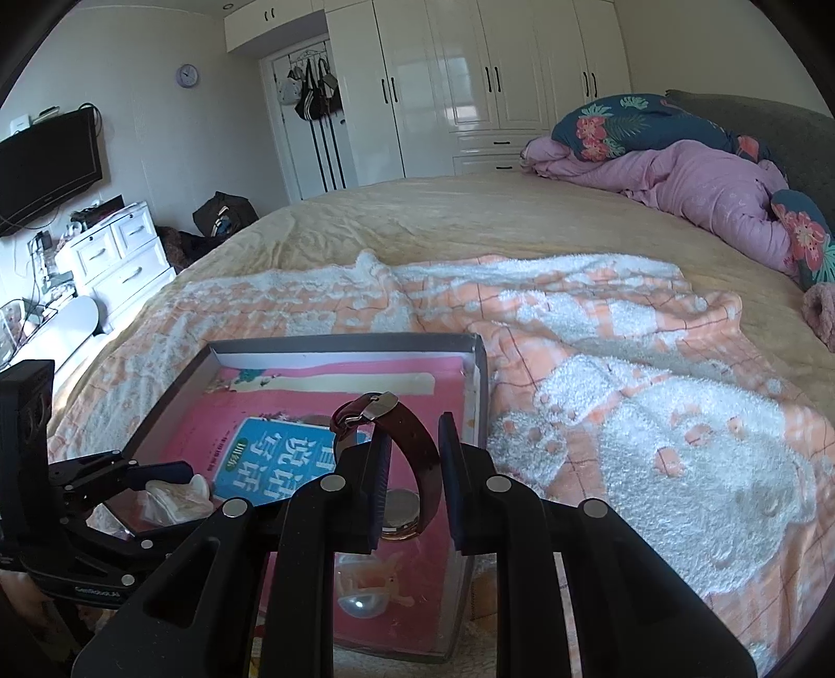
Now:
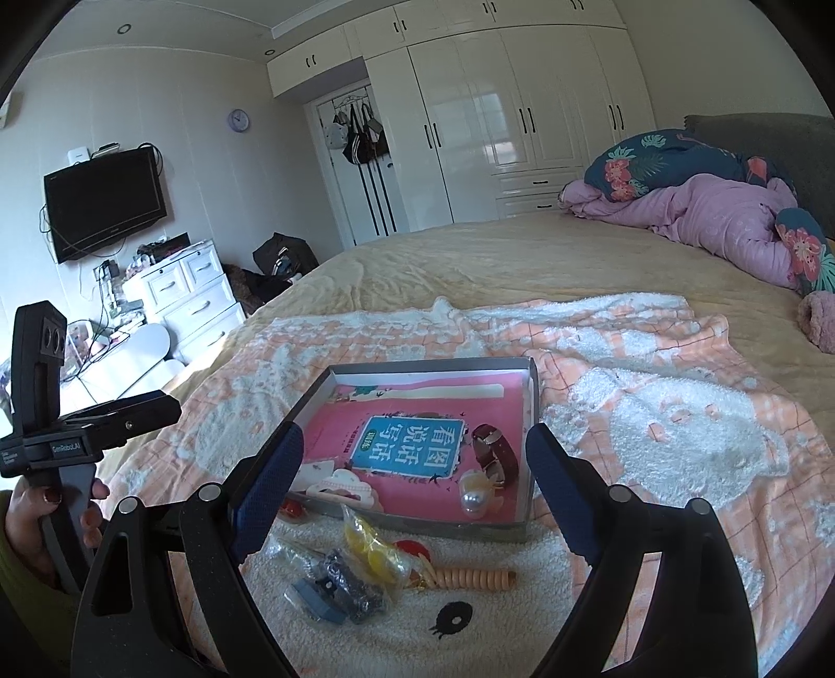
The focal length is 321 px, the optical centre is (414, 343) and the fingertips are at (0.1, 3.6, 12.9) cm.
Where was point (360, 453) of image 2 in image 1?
[224, 474]
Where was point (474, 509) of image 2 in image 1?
[360, 617]
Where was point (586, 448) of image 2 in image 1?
[565, 494]
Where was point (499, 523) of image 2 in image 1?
[406, 651]
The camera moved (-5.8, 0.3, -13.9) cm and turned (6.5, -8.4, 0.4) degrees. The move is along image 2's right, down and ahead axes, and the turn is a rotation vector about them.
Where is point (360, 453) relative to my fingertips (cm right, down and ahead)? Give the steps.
Same point in image 1: (224, 474)
Lens distortion: too large to triangulate
Depth by eye ≈ 35.7 cm
Right of the camera ≈ -6.4 cm
Down from the camera ≈ 12.9 cm
Offset = (right, down, depth) - fingertips = (-6.4, 12.9, 35.7) - (0.1, 3.6, 12.9) = (-6.5, 9.3, 22.8) cm
Would the fingertips close on that exact spot? no
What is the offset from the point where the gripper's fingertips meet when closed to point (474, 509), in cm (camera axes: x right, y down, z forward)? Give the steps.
Same point in image 1: (360, 617)
Lens distortion: too large to triangulate
Depth by eye ≈ 23.3 cm
Right of the camera ≈ 4.9 cm
Down from the camera ≈ 13.5 cm
Offset = (right, down, depth) - fingertips = (4.9, 13.5, 23.3) - (0.1, 3.6, 12.9) = (4.8, 9.9, 10.4) cm
Would the fingertips close on that exact spot? no
